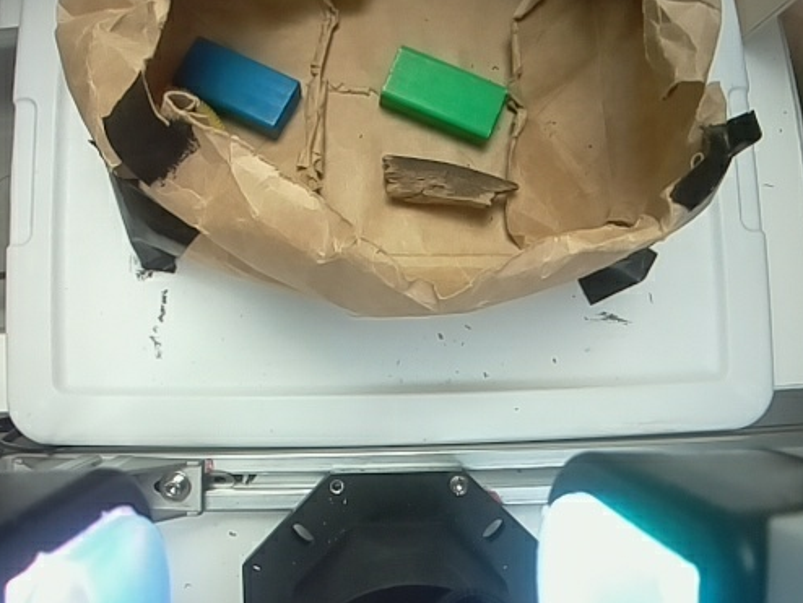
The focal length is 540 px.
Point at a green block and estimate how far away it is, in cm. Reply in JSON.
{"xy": [426, 88], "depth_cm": 27.4}
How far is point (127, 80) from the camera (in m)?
0.17
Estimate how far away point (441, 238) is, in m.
0.28
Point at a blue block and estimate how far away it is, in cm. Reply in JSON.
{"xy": [243, 88], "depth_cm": 27.4}
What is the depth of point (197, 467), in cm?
27.3
